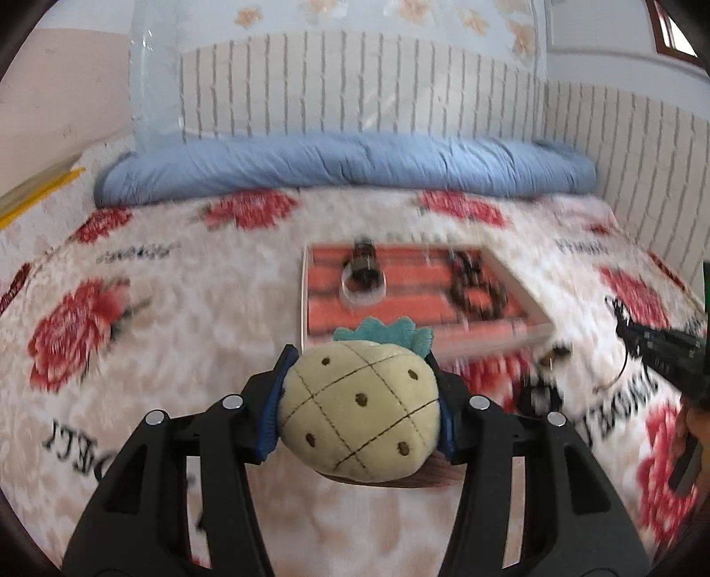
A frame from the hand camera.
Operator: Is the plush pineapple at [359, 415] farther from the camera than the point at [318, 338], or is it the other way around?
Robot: point at [318, 338]
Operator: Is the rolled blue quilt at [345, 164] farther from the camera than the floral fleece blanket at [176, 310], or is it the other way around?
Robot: rolled blue quilt
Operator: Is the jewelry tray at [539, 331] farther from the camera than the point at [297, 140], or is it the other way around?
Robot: point at [297, 140]
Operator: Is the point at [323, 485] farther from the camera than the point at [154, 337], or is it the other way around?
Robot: point at [154, 337]
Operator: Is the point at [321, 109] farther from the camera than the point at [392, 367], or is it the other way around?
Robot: point at [321, 109]
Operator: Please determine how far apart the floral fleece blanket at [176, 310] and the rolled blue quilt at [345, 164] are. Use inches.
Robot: 24.2
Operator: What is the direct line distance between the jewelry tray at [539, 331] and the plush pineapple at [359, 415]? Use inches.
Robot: 12.5
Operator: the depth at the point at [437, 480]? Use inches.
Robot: 3.3
